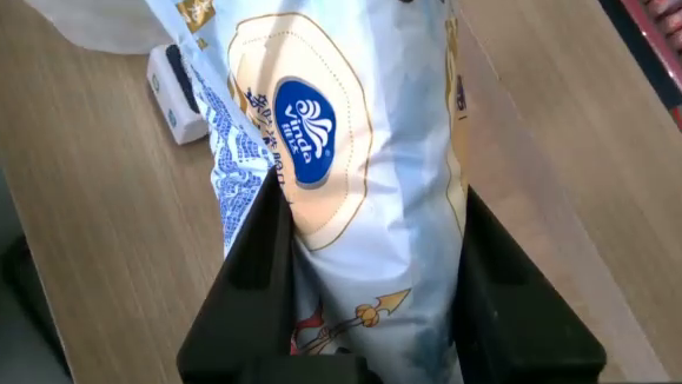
<question>Checking: how far is the spot at pixel [664, 349] from the pack at [352, 97]? [centimeters] Leave out the unit.</question>
<answer>27.2</answer>
<question>The spot at pixel [664, 349] and the pack at [352, 97]: which of them is farther from the lens?</question>
<answer>spot at pixel [664, 349]</answer>
<question>What's the z-distance of the spot at pixel [406, 38] from the camera? [centimeters] Leave out the unit.</question>
<answer>7.4</answer>
<question>How far is the spot at pixel [336, 160] from me, looking through this camera? [centimeters] Leave out the unit.</question>
<answer>8.1</answer>
<question>Give the 3D distance separating the spot at pixel [336, 160] and the spot at pixel [406, 38]. [centimeters] Leave out the unit.</question>
<answer>2.7</answer>
<question>how far away is the spot at pixel [98, 322] from the spot at pixel [423, 339]
[centimeters] Leave out the unit.</question>
<answer>34.9</answer>
<question>For this image, is the camera closer to the spot at pixel [577, 11] or not, when compared with the spot at pixel [423, 339]?</question>
<answer>Nope.</answer>
